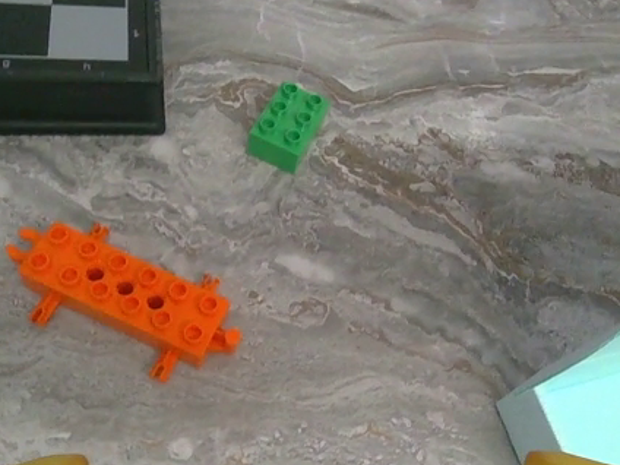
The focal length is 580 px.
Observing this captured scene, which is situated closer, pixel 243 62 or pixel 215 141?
pixel 215 141

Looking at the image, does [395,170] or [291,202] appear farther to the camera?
[395,170]

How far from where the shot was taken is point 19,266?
26.4 centimetres

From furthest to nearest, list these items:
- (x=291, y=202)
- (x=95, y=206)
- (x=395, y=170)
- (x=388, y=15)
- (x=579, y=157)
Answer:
1. (x=388, y=15)
2. (x=579, y=157)
3. (x=395, y=170)
4. (x=291, y=202)
5. (x=95, y=206)

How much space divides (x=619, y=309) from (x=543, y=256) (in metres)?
0.05

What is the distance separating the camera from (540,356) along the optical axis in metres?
0.32

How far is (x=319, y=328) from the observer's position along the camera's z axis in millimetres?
299

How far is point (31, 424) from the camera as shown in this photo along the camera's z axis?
0.812ft

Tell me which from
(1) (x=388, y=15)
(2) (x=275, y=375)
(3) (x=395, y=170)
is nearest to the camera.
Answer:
(2) (x=275, y=375)

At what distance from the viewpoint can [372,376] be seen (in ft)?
0.95

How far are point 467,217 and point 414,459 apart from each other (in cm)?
15.2

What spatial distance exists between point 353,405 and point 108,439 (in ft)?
0.38

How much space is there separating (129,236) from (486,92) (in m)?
0.27

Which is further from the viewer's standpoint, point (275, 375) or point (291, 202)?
point (291, 202)

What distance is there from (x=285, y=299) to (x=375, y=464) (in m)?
0.09

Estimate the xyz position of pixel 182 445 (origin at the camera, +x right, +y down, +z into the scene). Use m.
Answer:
(-0.059, 0.097, 0.255)

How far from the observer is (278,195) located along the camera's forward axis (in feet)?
1.11

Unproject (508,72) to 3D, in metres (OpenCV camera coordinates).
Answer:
(0.145, -0.117, 0.432)

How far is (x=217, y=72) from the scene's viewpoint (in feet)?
1.24

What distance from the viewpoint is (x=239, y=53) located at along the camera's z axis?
39.0cm

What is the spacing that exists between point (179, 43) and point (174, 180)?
0.363 ft

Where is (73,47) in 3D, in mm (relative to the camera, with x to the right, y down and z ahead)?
(-127, -99, 310)

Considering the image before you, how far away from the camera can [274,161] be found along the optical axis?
34.5 centimetres
